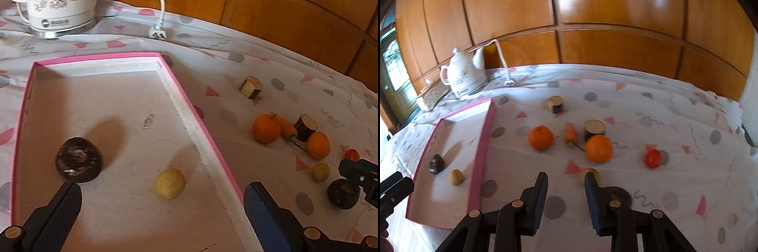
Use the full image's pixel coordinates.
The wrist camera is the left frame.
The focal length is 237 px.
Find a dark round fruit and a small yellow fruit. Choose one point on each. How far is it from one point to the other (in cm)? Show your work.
Dark round fruit: at (78, 160), depth ≈ 19.8 cm
Small yellow fruit: at (171, 184), depth ≈ 19.8 cm
Gap across the image ≈ 8.4 cm
Depth gap = 19.8 - 19.8 = 0.0 cm
Distance = √(gap across the image² + depth gap²) = √(8.4² + 0.0²) = 8.4 cm
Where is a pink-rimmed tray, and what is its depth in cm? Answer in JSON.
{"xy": [195, 116], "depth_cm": 25.7}
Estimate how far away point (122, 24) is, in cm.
48.2
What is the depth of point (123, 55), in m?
0.332
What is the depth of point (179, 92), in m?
0.289
